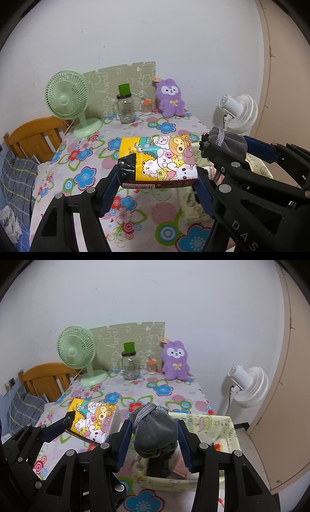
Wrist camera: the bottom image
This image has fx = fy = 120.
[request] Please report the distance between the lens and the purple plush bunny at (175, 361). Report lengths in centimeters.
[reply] About 57.0 centimeters
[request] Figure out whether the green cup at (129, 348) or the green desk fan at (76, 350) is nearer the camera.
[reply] The green desk fan
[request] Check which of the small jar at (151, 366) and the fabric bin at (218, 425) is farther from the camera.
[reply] The small jar
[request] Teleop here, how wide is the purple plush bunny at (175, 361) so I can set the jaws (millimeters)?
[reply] About 133 millimeters
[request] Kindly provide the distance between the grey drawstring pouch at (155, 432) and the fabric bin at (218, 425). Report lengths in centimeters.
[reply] About 21.9 centimeters
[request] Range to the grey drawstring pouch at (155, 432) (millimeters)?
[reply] About 106 millimeters
